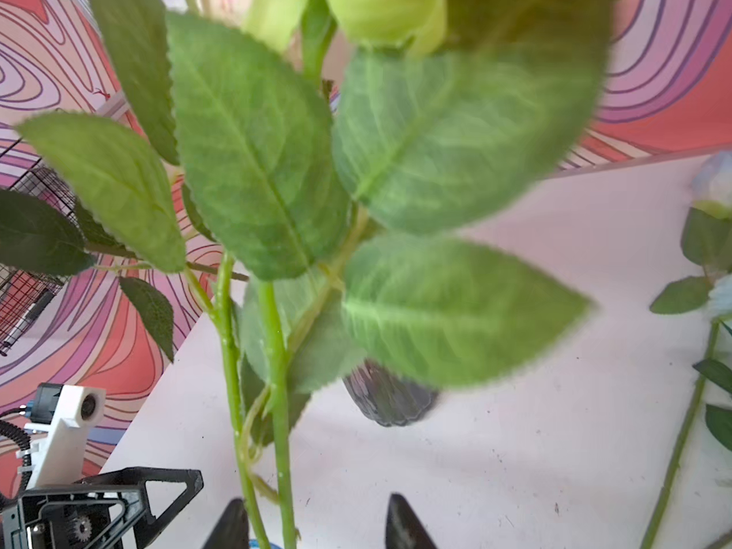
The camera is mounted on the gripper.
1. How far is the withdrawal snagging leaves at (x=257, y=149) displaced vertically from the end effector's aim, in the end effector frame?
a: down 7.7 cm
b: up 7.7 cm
b
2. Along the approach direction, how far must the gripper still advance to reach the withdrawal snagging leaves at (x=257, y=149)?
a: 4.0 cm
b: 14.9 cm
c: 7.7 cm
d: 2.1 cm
d
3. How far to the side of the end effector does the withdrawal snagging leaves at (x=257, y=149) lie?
Left 0.9 cm
